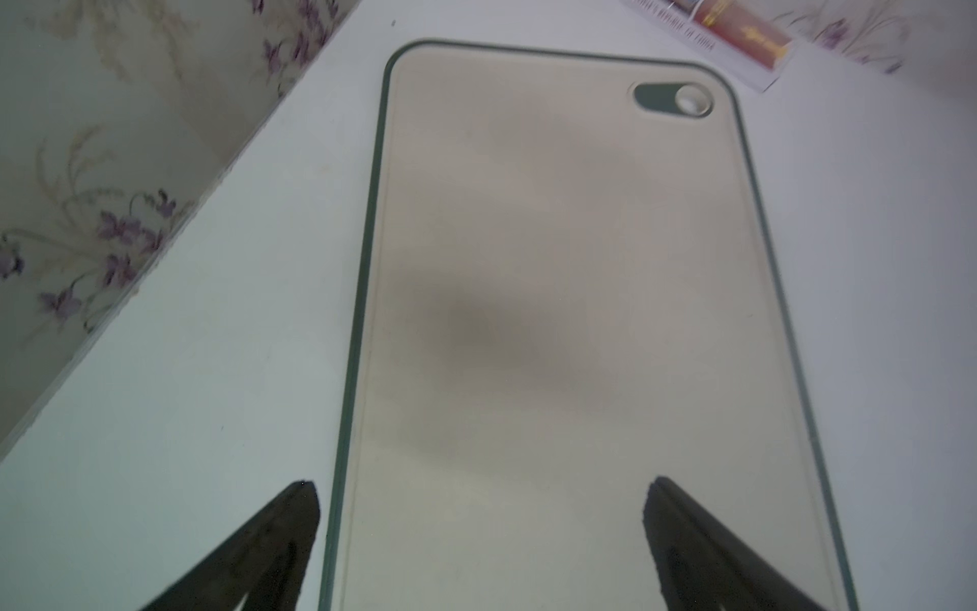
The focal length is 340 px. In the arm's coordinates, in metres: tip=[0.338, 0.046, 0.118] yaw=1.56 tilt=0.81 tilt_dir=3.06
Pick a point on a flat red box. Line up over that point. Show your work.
Flat red box: pixel (734, 31)
Going straight down, the gripper lands at: (469, 462)
Gap right in the image ~ 0.247 m
Gap up in the image ~ 0.353 m
Image right, in the arm's axes = (cos(yaw), sin(yaw)) = (cos(1.56), sin(1.56)) = (0.011, 1.000)
Image up, in the arm's axes = (-sin(yaw), cos(yaw)) = (-1.000, 0.011)
Move = gap right * image right + gap up * image up = 0.247 * (0.011, 1.000) + 0.353 * (-1.000, 0.011) = (-0.350, 0.251) m
Target = tip + move = (0.338, 0.046) + (-0.350, 0.251) = (-0.012, 0.297) m
Length of the move = sqrt((-0.350)**2 + 0.251**2) = 0.431 m
Already lined up (within 0.02 m)? 0.431 >= 0.02, so no
